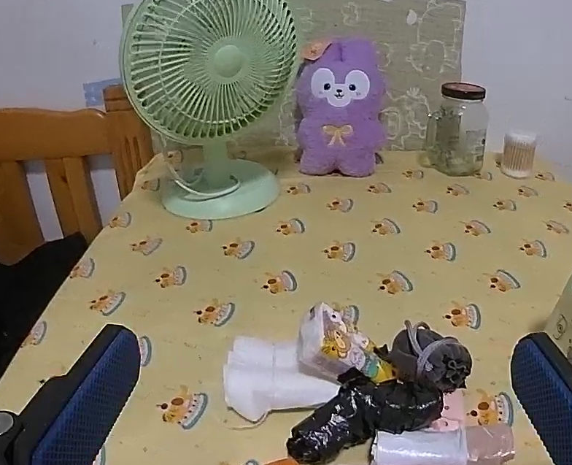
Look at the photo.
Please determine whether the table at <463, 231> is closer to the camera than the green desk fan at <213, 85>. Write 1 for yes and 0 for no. 0
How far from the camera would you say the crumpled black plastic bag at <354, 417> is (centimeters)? 26.7 cm
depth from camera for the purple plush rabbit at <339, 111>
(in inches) 25.7 in
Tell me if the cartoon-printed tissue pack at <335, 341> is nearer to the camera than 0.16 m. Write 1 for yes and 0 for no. 0
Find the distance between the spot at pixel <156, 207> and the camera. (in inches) 24.6 in
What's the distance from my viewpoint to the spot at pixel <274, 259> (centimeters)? 49.9 cm
